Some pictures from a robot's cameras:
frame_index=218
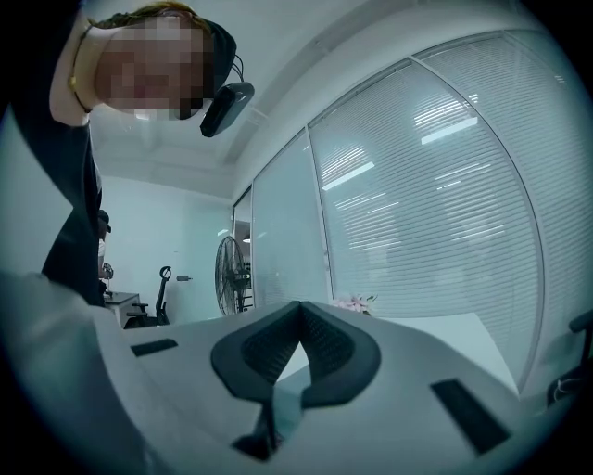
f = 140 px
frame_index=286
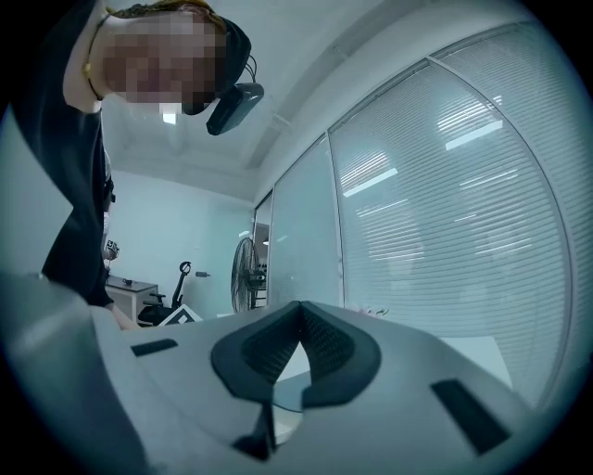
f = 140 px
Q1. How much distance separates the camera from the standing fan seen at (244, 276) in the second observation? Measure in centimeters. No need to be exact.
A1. 127

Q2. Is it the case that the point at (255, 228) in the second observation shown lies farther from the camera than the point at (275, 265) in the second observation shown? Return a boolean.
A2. True

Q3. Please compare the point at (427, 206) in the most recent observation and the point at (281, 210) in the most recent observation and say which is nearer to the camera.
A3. point at (427, 206) in the most recent observation

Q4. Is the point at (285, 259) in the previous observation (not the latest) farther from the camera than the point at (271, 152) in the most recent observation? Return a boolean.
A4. False

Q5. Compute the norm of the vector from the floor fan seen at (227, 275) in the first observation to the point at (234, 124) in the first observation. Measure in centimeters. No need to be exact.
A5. 217

